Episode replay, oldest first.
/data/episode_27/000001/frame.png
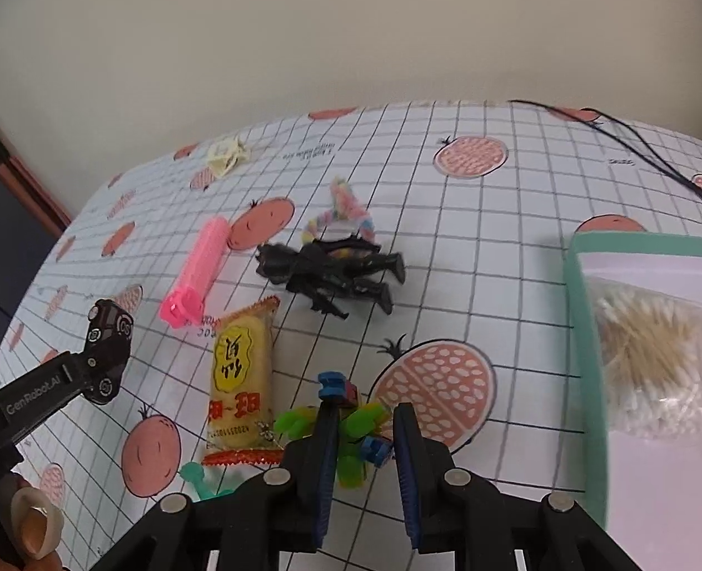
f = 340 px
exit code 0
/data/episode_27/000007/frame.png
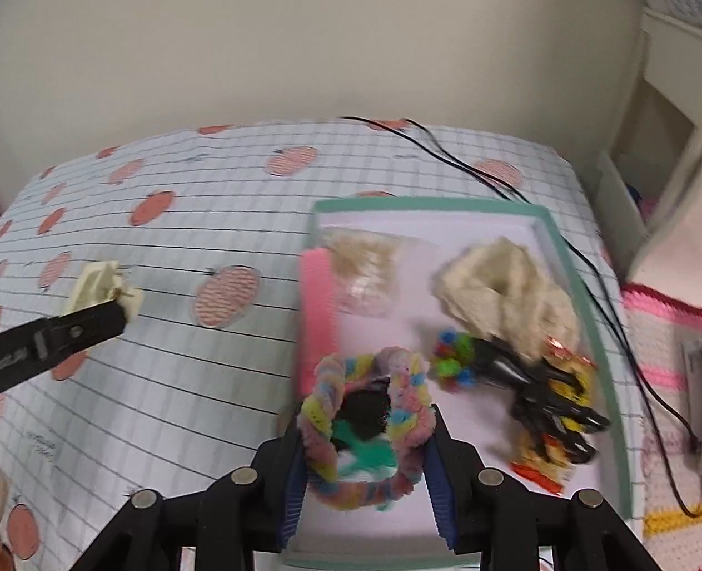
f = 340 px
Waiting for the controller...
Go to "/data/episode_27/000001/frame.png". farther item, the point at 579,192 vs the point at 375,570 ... The point at 579,192
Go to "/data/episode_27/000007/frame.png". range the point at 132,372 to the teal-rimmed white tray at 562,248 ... 407 mm
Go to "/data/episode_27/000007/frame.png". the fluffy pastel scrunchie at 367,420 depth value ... 193 mm
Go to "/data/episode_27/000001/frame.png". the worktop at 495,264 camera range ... 202 mm
